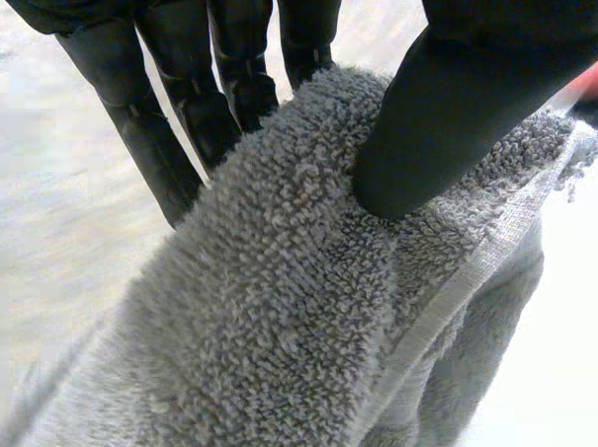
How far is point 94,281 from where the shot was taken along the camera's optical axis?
1.751 ft

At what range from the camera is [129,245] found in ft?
1.824

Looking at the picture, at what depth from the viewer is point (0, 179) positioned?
48.7 centimetres

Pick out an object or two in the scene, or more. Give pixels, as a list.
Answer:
- grey towel (275, 309)

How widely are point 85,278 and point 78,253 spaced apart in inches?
1.44

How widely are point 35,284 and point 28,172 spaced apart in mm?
149

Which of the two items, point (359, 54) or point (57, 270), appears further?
point (359, 54)

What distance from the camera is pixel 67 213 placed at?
52.1 cm

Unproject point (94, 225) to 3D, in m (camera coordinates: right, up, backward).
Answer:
(-0.285, -0.003, -0.535)

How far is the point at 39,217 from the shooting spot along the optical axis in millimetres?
506

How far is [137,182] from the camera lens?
1.846 ft

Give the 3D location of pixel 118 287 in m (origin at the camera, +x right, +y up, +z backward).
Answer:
(-0.257, -0.092, -0.547)

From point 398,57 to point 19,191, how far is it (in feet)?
2.321

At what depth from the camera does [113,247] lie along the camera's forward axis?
54.6 centimetres

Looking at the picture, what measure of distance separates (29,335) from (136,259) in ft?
0.532

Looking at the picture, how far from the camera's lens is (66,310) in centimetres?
51.8

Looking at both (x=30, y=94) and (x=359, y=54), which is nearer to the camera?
(x=30, y=94)
